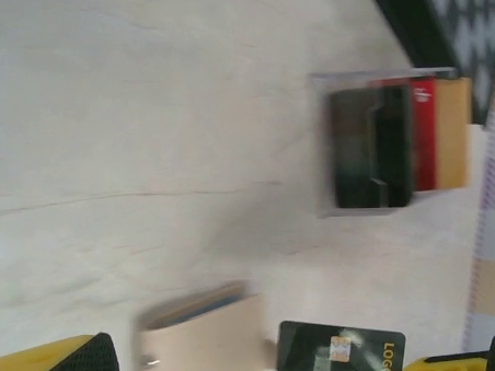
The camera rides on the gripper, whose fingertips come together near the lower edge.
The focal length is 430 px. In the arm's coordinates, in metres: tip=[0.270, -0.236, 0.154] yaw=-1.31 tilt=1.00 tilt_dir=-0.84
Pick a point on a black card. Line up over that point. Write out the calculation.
Black card: pixel (332, 367)
Going straight down, the gripper lands at: (25, 273)
Offset right in the image ~ 0.080 m
Offset up in the image ~ -0.044 m
Image right, in the arm's axes = (cos(yaw), sin(yaw)) = (cos(-1.31), sin(-1.31)) = (0.258, -0.966)
Image up, in the arm's axes = (-sin(yaw), cos(yaw)) = (0.966, 0.258)
Move = offset right * image right + offset up * image up = 0.080 * (0.258, -0.966) + (-0.044) * (0.966, 0.258) = (-0.022, -0.089) m
Target = tip + move = (0.270, -0.236) + (-0.022, -0.089) = (0.248, -0.325) m
Distance to move = sqrt((-0.022)**2 + (-0.089)**2) = 0.092 m
Lined up before moving (within 0.02 m)? 0.092 >= 0.02, so no
